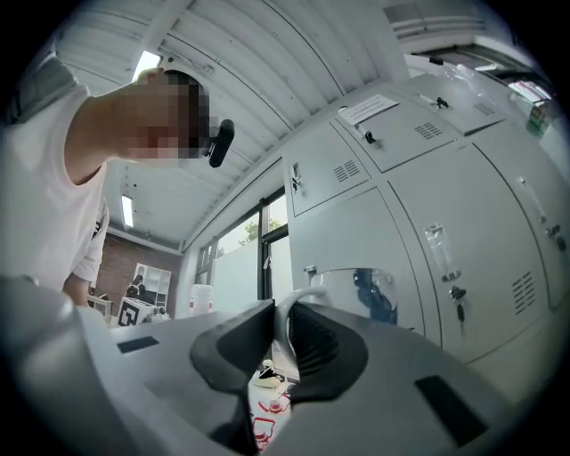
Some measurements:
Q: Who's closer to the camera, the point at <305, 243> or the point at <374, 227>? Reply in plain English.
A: Of the two, the point at <305, 243> and the point at <374, 227>, the one nearest the camera is the point at <374, 227>.
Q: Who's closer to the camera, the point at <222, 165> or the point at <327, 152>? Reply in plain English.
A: Of the two, the point at <222, 165> and the point at <327, 152>, the one nearest the camera is the point at <327, 152>.
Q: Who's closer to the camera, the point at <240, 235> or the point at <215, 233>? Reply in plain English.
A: Of the two, the point at <240, 235> and the point at <215, 233>, the one nearest the camera is the point at <240, 235>.
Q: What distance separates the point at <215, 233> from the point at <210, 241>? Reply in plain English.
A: As the crow flies, the point at <215, 233> to the point at <210, 241> is 0.43 meters.
